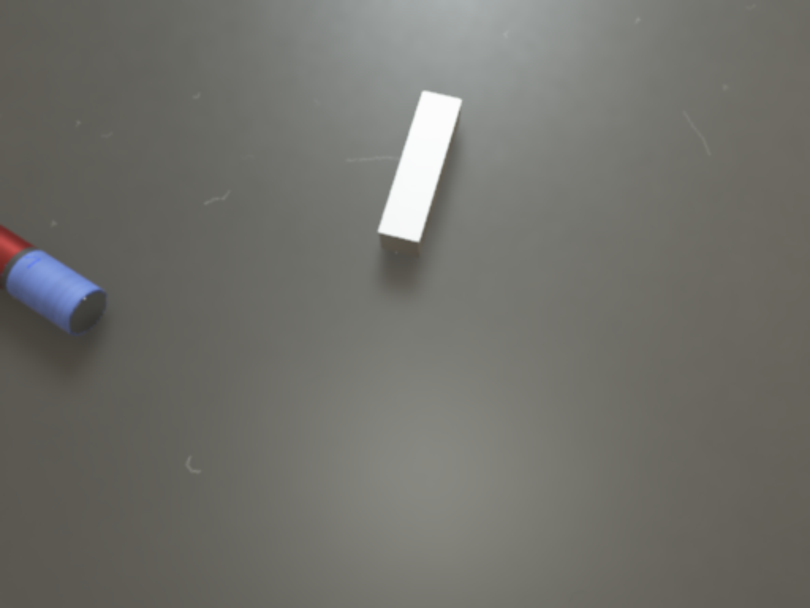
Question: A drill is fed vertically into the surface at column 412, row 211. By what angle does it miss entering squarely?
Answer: 0 degrees

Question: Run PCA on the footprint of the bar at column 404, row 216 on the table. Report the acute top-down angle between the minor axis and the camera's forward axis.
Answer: 74 degrees

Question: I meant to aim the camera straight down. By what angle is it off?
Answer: 20 degrees

